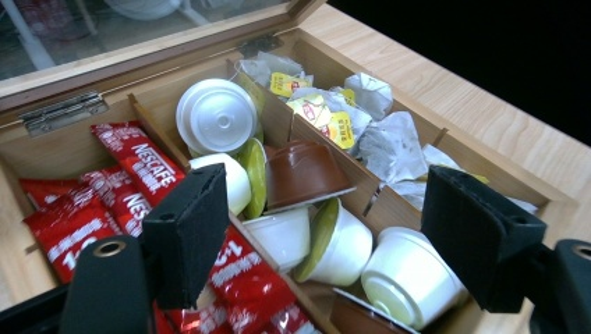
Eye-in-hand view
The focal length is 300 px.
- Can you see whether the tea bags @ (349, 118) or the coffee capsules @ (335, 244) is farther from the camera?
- The tea bags
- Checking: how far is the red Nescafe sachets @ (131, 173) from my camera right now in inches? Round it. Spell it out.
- Six inches
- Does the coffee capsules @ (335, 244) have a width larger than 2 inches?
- Nope
